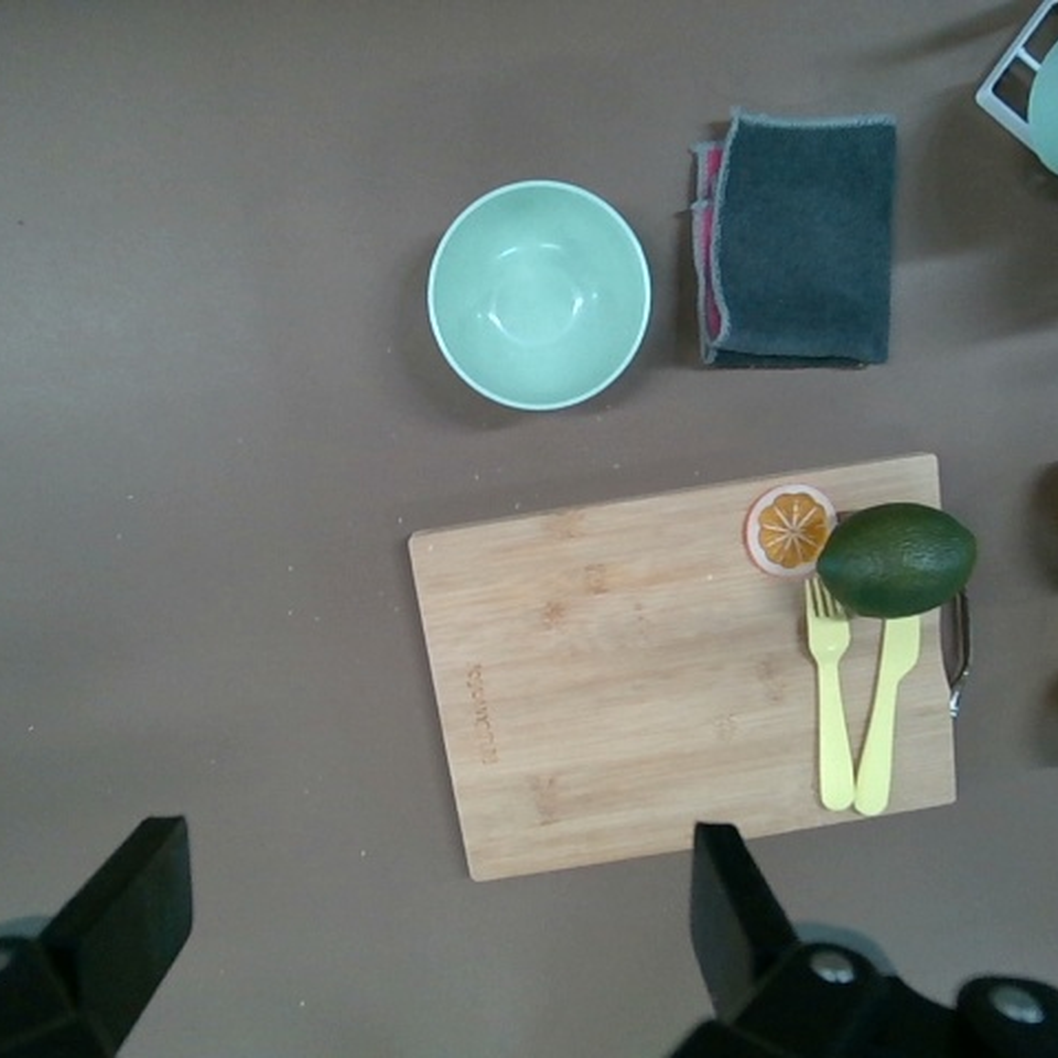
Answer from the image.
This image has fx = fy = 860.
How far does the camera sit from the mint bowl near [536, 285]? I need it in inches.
20 in
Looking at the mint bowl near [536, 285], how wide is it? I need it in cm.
12 cm
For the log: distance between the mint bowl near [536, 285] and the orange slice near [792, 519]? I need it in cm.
21 cm
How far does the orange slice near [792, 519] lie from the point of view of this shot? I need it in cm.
52 cm
